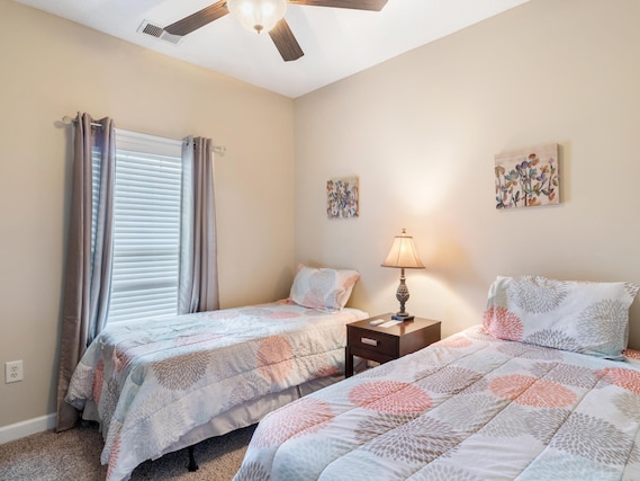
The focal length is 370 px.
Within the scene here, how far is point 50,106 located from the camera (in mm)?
2362

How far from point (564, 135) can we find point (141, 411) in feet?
8.71

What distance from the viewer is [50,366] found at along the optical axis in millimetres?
2376

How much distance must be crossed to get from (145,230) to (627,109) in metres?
3.07

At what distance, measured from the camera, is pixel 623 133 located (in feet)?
6.37

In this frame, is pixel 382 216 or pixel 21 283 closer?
pixel 21 283

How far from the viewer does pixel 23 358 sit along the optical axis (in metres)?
2.28

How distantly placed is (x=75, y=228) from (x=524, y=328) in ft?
8.83

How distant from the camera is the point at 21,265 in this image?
2.27 m

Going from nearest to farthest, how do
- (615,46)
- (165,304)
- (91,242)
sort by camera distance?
(615,46) < (91,242) < (165,304)

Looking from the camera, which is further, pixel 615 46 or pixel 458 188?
pixel 458 188

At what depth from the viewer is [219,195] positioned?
3182 millimetres

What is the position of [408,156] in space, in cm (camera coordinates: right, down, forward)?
(68, -64, 284)

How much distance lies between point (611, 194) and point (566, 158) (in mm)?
298

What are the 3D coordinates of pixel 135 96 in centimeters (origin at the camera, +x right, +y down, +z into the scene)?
(-136, -106, 272)

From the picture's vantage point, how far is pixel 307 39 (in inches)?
103

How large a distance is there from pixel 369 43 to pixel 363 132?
0.68 metres

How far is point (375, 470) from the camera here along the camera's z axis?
0.91m

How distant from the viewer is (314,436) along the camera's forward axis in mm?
1061

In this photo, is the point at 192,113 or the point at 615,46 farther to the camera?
the point at 192,113

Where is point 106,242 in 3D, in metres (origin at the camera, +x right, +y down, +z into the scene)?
(-1.43, 0.01, 2.47)

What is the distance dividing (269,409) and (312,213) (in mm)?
1843

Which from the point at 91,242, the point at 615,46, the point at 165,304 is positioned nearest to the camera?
the point at 615,46
